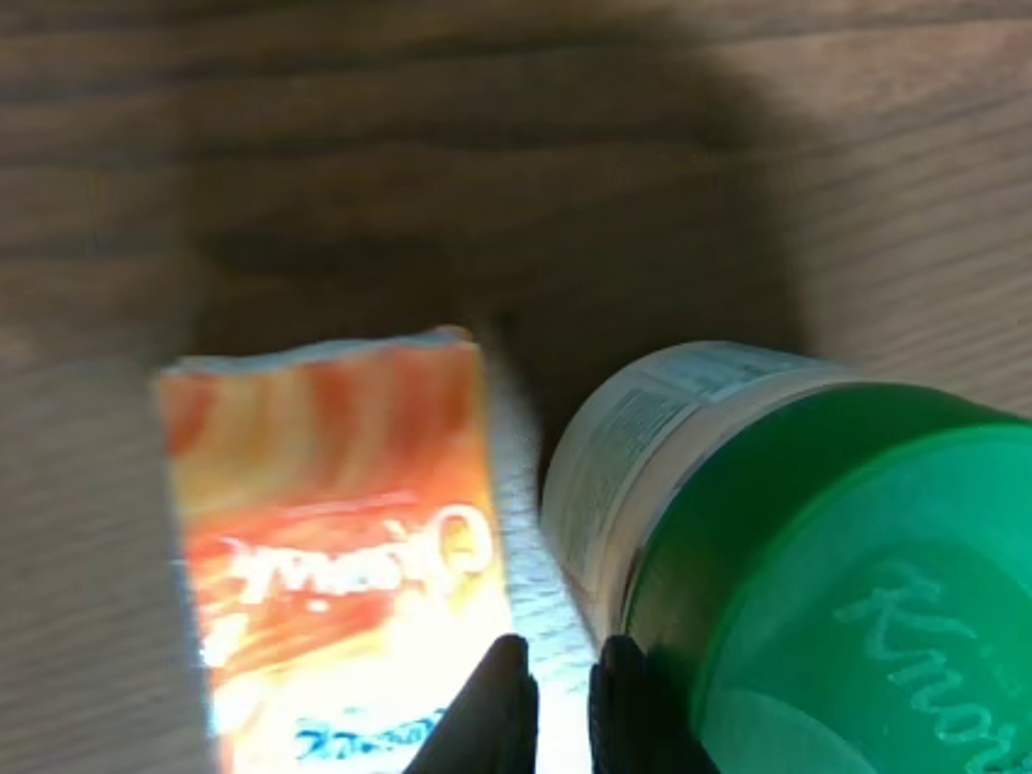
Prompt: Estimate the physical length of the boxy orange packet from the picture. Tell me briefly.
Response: close to 2.8 inches

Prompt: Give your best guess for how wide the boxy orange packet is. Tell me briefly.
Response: Best guess: 1.9 inches.

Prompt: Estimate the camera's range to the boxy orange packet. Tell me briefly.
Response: 4.8 inches, roughly.

